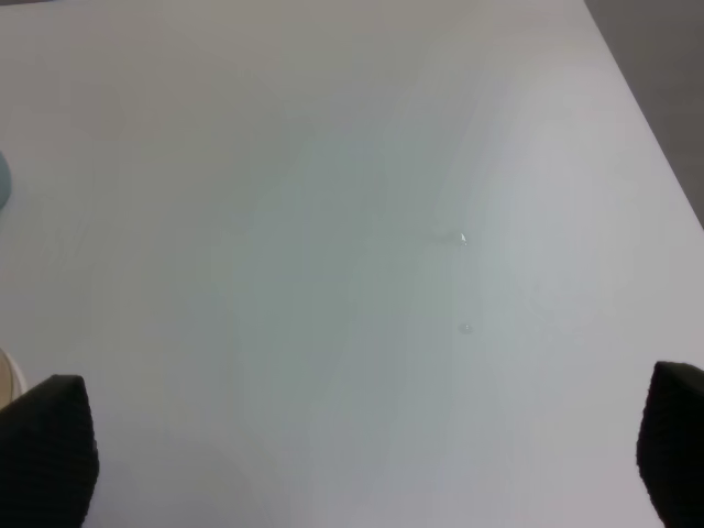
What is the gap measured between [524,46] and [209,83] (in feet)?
0.87

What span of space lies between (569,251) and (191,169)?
256 millimetres

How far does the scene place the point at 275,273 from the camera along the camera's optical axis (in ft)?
1.34

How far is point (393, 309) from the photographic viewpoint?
1.305 feet

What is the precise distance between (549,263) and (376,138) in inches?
6.07

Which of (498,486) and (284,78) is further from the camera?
(284,78)

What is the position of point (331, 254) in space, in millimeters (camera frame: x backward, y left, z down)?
(-420, 14, -6)

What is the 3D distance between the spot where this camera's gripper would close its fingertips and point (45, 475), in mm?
52

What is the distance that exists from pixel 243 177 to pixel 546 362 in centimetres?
22.9

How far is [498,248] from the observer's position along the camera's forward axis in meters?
0.43

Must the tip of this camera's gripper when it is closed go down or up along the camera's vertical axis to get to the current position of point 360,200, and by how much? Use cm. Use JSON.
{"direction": "up", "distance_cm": 7.3}

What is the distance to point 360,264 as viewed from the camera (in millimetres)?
417

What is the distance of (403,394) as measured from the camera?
0.36 meters

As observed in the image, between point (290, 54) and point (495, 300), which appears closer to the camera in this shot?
point (495, 300)

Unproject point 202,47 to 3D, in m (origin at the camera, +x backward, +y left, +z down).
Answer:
(-0.537, 0.121, -0.173)

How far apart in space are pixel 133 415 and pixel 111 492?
1.56 inches

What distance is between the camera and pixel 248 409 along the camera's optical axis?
35.3 cm

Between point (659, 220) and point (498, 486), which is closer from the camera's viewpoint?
point (498, 486)

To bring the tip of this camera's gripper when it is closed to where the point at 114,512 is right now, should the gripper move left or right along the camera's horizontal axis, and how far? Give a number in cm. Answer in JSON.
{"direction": "left", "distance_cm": 11.5}

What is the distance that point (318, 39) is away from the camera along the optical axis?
55.5 centimetres

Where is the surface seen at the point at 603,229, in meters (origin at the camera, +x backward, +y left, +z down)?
(-0.449, -0.166, -0.024)

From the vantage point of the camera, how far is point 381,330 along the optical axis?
0.39 m

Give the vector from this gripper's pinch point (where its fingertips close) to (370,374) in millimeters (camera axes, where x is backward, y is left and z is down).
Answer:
(-250, -6, 31)

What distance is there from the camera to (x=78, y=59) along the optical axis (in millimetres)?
516

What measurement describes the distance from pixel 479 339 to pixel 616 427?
8.5 cm
